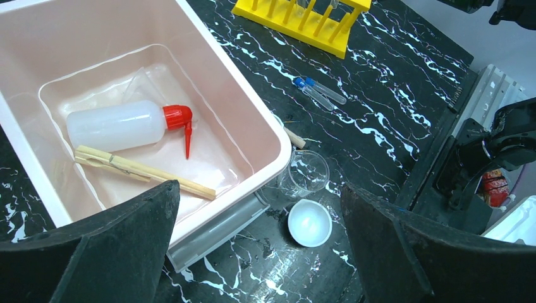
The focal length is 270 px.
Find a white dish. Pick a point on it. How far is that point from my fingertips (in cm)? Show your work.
Where the fingertips would meet: at (258, 186), depth ≈ 14.9 cm
White dish: at (310, 221), depth ≈ 39.2 cm
Forward = object depth - fingertip depth = 39.2 - 14.9 = 24.3 cm
Right of the fingertips ≈ 7.0 cm
Down from the fingertips ≈ 8.0 cm
Straight-line distance = sqrt(forward^2 + right^2 + down^2) = sqrt(24.3^2 + 7.0^2 + 8.0^2) = 26.5 cm
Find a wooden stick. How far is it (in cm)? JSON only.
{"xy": [135, 169], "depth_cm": 34.0}
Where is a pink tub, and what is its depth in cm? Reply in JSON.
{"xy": [253, 120], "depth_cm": 30.7}
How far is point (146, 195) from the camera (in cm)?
11.7
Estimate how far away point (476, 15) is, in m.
0.592
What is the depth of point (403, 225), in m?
0.086
